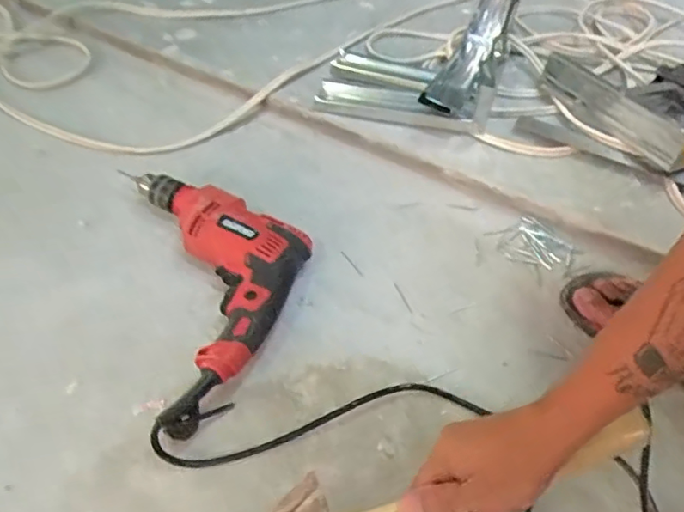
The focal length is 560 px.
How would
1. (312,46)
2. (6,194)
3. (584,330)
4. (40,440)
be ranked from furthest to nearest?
(312,46), (6,194), (584,330), (40,440)

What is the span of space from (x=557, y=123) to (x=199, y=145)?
0.50m

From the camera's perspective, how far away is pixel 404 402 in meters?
0.55

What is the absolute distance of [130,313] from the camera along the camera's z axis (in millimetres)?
595

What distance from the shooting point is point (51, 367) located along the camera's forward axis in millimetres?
545

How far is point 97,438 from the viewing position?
0.51 meters

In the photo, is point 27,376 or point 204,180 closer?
point 27,376

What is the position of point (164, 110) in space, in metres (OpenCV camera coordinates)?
(-0.264, -0.217, 0.832)

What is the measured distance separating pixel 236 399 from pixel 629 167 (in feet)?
1.87

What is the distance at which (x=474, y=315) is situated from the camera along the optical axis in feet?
2.05

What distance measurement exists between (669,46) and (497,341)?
2.186ft

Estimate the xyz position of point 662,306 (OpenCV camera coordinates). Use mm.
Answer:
(203, 32, 355)

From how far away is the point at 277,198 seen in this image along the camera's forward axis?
70.4 cm

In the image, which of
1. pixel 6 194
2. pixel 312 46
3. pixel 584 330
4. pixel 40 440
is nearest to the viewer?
pixel 40 440

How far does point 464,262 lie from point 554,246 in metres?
0.12

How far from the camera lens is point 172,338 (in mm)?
578

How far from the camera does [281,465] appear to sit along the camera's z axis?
0.50 m

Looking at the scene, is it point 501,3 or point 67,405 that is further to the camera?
point 501,3

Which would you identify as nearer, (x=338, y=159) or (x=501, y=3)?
(x=338, y=159)

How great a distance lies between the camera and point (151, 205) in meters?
0.67

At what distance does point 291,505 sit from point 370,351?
23.2 cm

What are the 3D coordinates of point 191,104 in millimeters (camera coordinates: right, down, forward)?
(-225, -227, 836)

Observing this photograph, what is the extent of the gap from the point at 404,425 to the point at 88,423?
0.964ft
